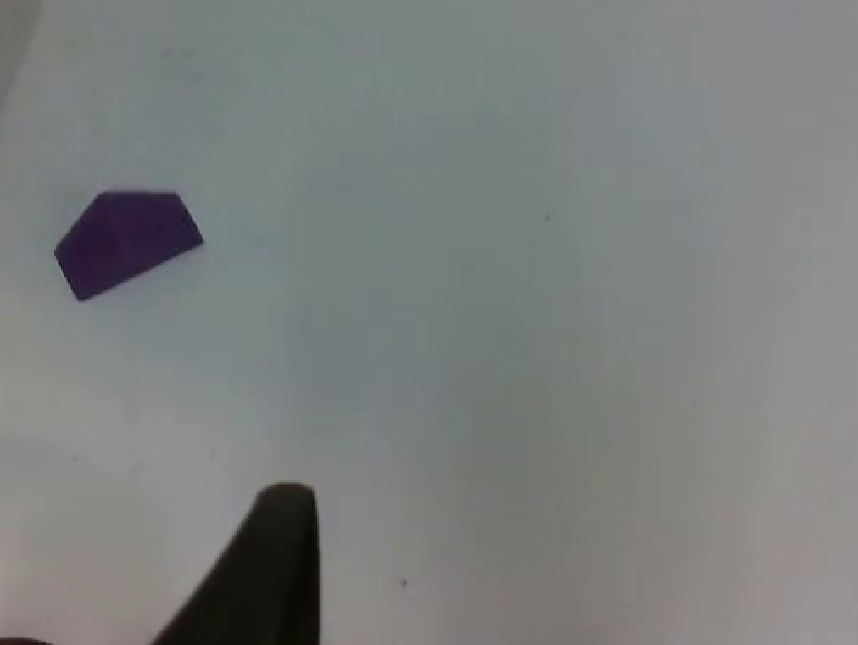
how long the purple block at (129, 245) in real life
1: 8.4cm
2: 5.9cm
2
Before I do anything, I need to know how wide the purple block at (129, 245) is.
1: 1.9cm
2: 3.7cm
2
